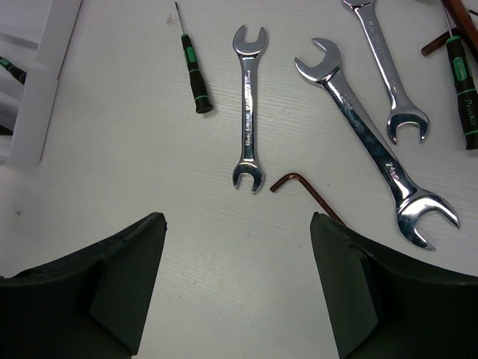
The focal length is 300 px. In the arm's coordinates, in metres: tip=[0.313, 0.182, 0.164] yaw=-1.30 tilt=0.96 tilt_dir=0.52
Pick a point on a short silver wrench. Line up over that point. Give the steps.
Short silver wrench: at (246, 120)
Where the gripper would land: (290, 208)
Offset right in the image ≈ -0.045 m
Offset up in the image ≈ 0.092 m
Image right, in the arm's axes = (cos(yaw), sin(yaw)) = (cos(-1.30), sin(-1.30)) = (0.267, -0.964)
Image up, in the arm's axes = (-sin(yaw), cos(yaw)) = (0.964, 0.267)
Move = offset right × image right + offset up × image up = -0.045 × (0.267, -0.964) + 0.092 × (0.964, 0.267) = (0.077, 0.068) m
New position = tip + move = (0.313, 0.182) + (0.077, 0.068) = (0.390, 0.250) m
Length of the move = √(0.077² + 0.068²) = 0.103 m
Already lined up (within 0.02 m)? 0.103 ≥ 0.02, so no
